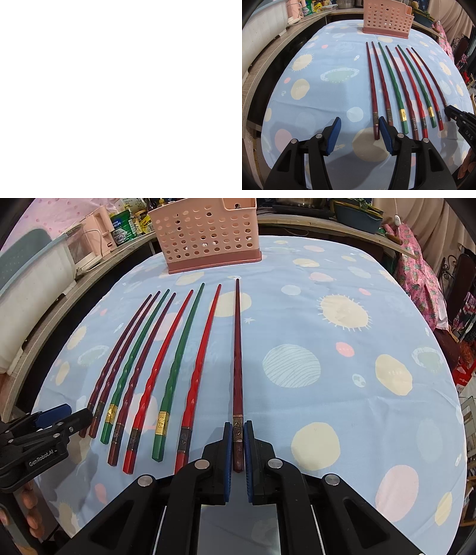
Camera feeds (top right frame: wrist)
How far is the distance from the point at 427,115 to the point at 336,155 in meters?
0.162

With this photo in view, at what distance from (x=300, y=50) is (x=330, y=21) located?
0.594 metres

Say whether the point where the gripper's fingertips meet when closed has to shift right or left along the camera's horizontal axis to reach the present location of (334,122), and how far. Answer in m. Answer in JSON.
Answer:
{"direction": "left", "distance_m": 0.030}

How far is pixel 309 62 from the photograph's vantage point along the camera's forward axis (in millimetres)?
189

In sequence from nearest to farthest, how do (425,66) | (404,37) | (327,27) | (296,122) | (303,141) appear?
1. (303,141)
2. (296,122)
3. (425,66)
4. (404,37)
5. (327,27)

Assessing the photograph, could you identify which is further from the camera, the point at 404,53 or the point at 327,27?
the point at 327,27

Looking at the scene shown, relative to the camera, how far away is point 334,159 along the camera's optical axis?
3.78 inches

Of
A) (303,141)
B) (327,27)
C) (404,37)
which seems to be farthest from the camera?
(327,27)

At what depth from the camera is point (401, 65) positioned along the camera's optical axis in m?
0.182

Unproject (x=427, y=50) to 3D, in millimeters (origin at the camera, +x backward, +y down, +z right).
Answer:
(-241, -173, 265)

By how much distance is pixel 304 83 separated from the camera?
15.8 centimetres

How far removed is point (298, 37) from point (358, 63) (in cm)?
49.2

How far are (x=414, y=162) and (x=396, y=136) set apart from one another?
0.269 feet

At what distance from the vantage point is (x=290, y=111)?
12.7 centimetres

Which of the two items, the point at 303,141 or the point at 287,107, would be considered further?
the point at 287,107

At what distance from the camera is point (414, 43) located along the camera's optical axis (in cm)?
25.1

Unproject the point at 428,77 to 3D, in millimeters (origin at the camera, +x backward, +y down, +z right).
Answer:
(-170, -43, 170)

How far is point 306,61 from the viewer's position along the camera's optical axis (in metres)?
0.191

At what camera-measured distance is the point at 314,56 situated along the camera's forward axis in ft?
0.655

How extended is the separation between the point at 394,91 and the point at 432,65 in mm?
188

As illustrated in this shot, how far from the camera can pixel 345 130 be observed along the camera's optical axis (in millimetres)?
118

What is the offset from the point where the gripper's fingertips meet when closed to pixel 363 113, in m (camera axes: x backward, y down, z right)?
(-0.001, -0.008, 0.007)

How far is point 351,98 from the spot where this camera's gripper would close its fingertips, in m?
0.034

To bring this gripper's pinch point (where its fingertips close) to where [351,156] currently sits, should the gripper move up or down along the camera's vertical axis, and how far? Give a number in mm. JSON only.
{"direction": "down", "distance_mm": 47}

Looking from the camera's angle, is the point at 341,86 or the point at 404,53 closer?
the point at 341,86

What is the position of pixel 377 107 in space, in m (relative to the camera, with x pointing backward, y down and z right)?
(-0.136, 0.019, 0.028)

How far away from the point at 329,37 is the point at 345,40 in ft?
0.242
